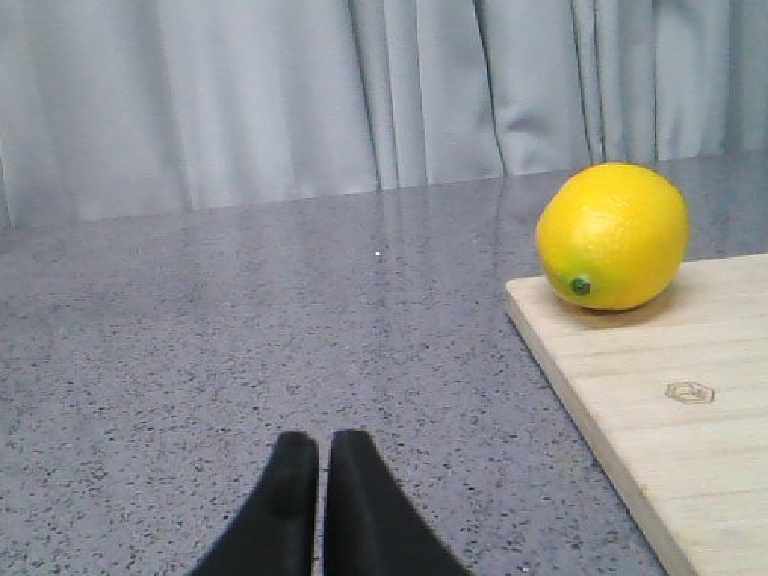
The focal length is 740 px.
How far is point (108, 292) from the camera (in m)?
0.543
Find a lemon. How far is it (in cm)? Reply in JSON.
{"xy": [614, 230], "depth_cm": 33.7}
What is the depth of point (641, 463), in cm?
25.2
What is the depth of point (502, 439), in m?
0.308
